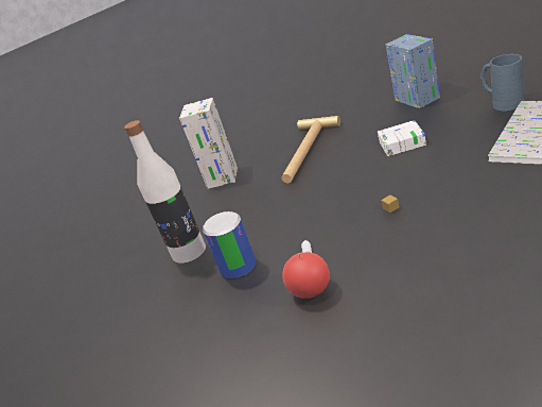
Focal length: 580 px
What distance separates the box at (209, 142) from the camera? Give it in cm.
~137cm
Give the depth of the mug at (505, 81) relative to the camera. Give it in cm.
~131cm
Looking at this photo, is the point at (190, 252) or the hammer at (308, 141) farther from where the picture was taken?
The hammer at (308, 141)
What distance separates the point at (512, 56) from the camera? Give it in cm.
~133cm
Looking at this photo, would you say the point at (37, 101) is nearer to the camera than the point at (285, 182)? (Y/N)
N
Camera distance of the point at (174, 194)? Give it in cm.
~112cm
